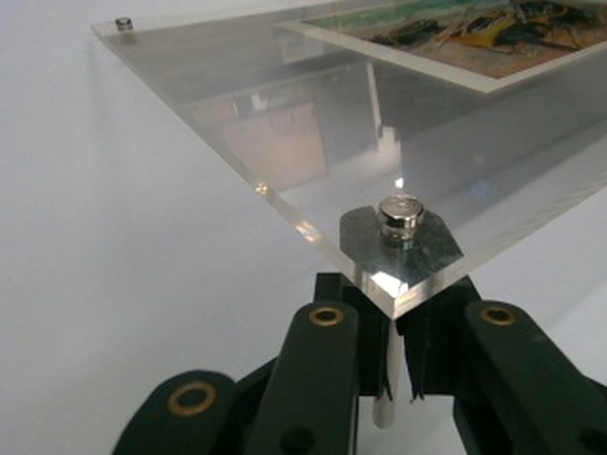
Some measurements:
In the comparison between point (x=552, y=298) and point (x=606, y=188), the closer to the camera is point (x=552, y=298).
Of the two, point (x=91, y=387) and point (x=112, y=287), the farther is point (x=112, y=287).
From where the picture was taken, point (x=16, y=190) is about 16.7 cm away.
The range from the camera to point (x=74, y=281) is 14.3 cm.
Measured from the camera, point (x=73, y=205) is 16.3 cm away.
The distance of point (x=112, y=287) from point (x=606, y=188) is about 21.6 cm.
